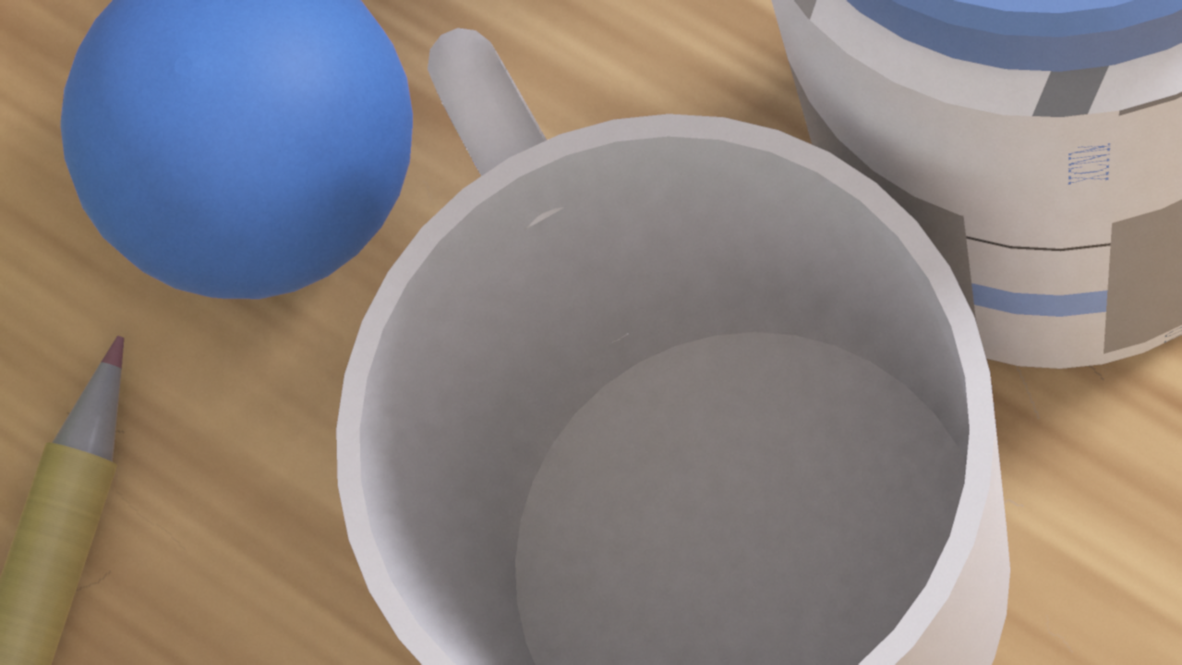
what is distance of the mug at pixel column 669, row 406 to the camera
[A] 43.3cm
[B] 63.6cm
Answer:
[A] 43.3cm
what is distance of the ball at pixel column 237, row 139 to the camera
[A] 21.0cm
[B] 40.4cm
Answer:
[B] 40.4cm
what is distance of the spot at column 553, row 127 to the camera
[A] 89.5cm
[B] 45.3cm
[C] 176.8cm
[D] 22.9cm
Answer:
[B] 45.3cm
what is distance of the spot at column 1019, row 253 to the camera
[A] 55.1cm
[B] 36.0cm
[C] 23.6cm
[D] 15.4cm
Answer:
[B] 36.0cm
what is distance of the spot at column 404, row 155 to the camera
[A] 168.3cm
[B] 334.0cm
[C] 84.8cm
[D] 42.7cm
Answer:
[D] 42.7cm
